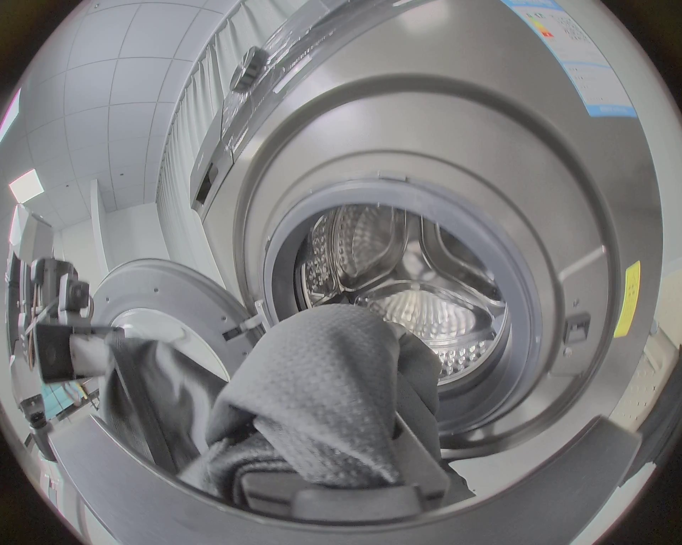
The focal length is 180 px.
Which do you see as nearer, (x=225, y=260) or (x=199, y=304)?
(x=199, y=304)

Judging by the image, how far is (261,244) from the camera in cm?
23.7

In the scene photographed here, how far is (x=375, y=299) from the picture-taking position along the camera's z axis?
53.3 centimetres

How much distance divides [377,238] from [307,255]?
0.779ft

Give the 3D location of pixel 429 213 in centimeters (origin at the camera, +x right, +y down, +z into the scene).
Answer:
(5.8, -3.9, 11.2)

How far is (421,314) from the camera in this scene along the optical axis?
45.7 cm

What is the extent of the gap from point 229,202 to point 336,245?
12.99 inches

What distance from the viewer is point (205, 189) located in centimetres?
26.3

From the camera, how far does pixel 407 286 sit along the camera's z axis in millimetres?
455

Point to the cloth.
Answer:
(319, 382)

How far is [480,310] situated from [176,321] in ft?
2.029

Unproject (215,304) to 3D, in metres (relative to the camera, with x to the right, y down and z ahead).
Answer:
(-0.200, 0.053, 0.256)

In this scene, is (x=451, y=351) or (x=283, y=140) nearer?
(x=283, y=140)

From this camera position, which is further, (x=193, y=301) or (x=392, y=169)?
(x=193, y=301)

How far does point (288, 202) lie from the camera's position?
0.185m

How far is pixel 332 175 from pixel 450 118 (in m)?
0.100

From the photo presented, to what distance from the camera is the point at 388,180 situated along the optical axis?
12.1 cm

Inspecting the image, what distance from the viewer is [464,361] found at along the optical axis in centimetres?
35.4
